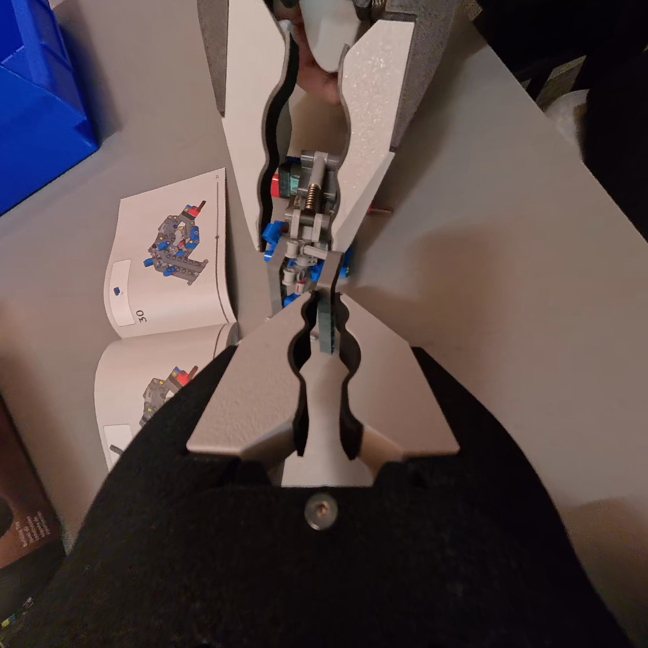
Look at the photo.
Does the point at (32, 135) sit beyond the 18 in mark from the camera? no
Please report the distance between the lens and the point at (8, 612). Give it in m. approximately 0.17 m
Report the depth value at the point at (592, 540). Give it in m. approximately 0.14 m
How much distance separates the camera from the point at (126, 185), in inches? approximately 10 in
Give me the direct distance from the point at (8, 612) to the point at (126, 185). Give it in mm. approximately 317 mm
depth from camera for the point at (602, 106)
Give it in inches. approximately 8 in
